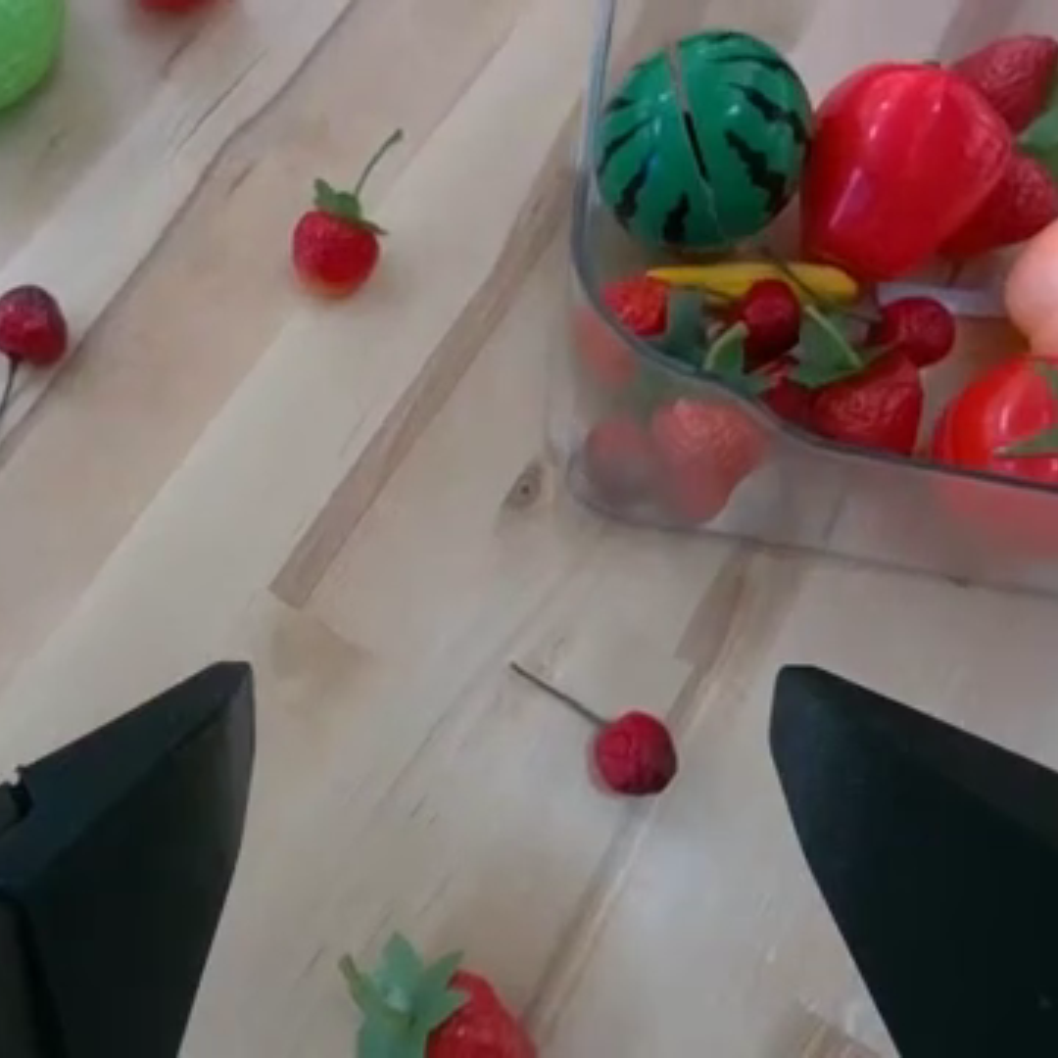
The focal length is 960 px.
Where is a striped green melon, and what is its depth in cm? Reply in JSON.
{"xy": [700, 136], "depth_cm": 26.0}
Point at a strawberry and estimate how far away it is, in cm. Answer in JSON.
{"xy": [336, 236], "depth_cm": 29.0}
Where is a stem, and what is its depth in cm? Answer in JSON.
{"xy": [16, 362], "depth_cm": 29.2}
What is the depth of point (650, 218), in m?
0.276
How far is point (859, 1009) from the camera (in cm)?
24.5
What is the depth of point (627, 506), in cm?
28.4
